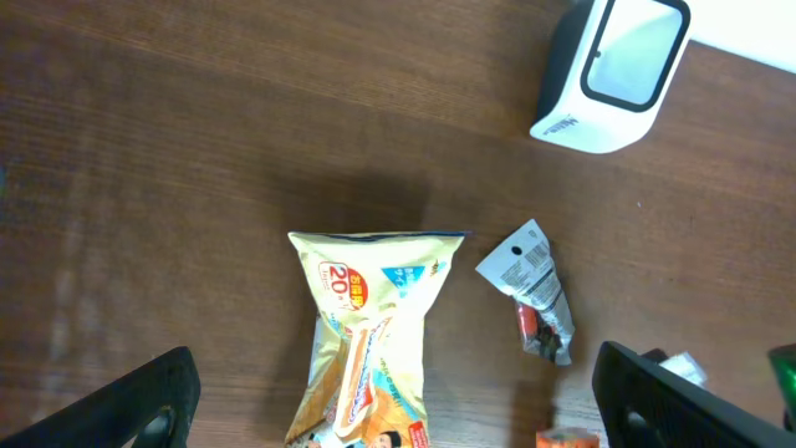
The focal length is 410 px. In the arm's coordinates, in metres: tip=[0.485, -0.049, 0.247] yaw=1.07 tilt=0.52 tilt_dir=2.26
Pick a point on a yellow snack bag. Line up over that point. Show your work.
Yellow snack bag: pixel (377, 273)
Where the gripper would land: (341, 280)
Offset right in the image ≈ 0.026 m
Offset up in the image ≈ 0.005 m
Image right, in the arm's axes = (cos(yaw), sin(yaw)) = (cos(1.07), sin(1.07)) = (0.480, 0.877)
Image up, in the arm's axes = (-sin(yaw), cos(yaw)) = (-0.877, 0.480)
Move = offset right * image right + offset up * image up = 0.026 * (0.480, 0.877) + 0.005 * (-0.877, 0.480) = (0.008, 0.025) m
Goal = tip + move = (0.485, -0.049) + (0.008, 0.025) = (0.493, -0.024) m
Length of the move = sqrt(0.008^2 + 0.025^2) = 0.026 m
Lined up to begin with (within 0.02 m)? 0.026 >= 0.02, so no
